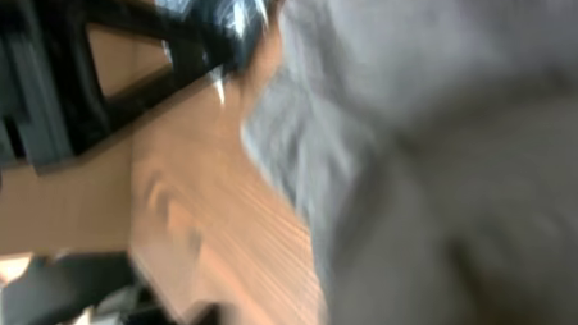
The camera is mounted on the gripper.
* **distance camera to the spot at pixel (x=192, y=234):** 0.587 m
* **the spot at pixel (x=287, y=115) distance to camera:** 0.373 m
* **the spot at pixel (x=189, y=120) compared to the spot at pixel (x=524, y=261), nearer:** the spot at pixel (x=524, y=261)
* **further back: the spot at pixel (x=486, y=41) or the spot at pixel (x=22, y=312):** the spot at pixel (x=22, y=312)
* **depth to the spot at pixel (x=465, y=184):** 0.237 m
